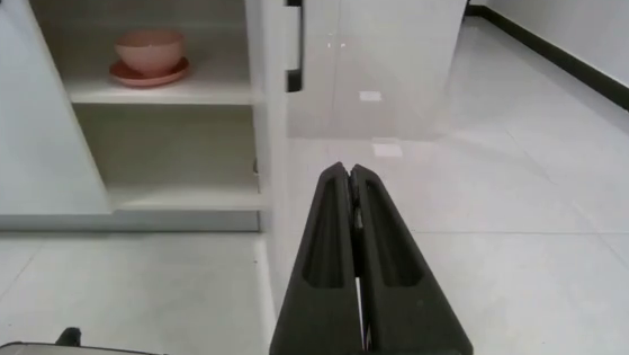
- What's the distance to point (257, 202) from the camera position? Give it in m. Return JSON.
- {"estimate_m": 0.924}
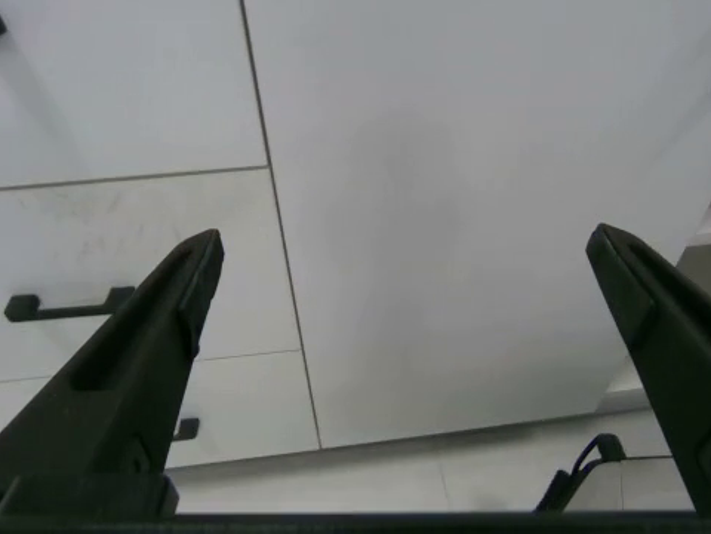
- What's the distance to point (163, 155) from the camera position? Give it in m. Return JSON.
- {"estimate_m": 0.342}
